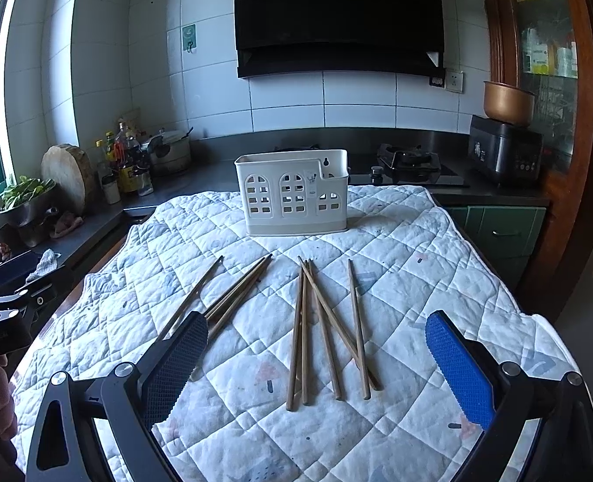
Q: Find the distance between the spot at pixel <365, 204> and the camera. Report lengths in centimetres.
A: 59.5cm
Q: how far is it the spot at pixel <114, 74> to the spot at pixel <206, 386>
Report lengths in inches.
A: 55.4in
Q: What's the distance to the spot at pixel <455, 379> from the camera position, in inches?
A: 2.9in
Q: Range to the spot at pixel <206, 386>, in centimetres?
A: 24.1cm
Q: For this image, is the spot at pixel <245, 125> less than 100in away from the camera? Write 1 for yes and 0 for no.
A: 1
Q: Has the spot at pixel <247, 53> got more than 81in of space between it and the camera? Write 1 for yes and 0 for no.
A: 0
